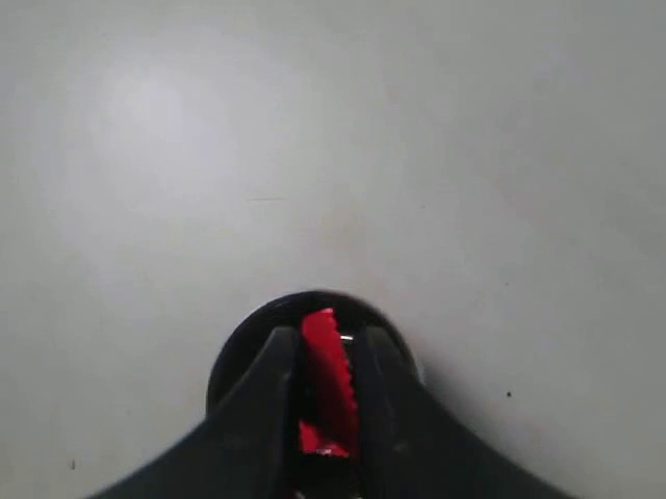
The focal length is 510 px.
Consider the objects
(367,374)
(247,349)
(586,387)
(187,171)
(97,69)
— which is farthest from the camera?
(97,69)

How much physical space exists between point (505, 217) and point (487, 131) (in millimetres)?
46

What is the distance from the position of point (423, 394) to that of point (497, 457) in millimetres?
20

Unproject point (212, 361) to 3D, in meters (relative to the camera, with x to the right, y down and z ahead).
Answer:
(-0.056, 0.063, 0.243)

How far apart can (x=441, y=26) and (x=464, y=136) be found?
0.220 ft

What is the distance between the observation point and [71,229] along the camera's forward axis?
274mm

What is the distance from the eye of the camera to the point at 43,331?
0.850 ft

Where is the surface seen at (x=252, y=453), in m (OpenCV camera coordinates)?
(-0.010, 0.030, 0.068)

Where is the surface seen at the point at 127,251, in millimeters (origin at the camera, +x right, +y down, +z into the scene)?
(-105, 12, 266)

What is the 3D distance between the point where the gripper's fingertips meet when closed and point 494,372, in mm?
132

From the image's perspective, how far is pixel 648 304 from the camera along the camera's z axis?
225 mm

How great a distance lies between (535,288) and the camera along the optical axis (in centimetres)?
23.3

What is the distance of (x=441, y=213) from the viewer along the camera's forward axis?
0.250 meters

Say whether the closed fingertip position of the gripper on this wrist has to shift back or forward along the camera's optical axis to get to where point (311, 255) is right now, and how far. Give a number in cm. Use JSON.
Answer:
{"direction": "forward", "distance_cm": 13.2}

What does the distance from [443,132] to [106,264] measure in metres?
0.186

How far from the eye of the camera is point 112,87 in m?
0.298

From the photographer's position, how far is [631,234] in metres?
0.235

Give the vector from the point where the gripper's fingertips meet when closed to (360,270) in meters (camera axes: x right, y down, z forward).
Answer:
(0.015, -0.011, 0.126)

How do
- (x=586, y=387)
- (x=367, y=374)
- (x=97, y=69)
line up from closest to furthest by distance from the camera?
(x=367, y=374)
(x=586, y=387)
(x=97, y=69)

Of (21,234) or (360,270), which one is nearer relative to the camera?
(360,270)

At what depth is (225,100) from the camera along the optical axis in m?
0.286

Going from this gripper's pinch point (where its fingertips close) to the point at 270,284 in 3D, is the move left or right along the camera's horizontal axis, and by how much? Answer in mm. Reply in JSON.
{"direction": "left", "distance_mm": 29}

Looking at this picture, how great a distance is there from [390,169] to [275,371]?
0.592 ft

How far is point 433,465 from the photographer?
0.066 metres

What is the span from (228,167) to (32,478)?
0.173 m

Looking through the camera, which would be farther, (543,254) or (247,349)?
(543,254)

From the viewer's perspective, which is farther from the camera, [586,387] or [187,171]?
[187,171]
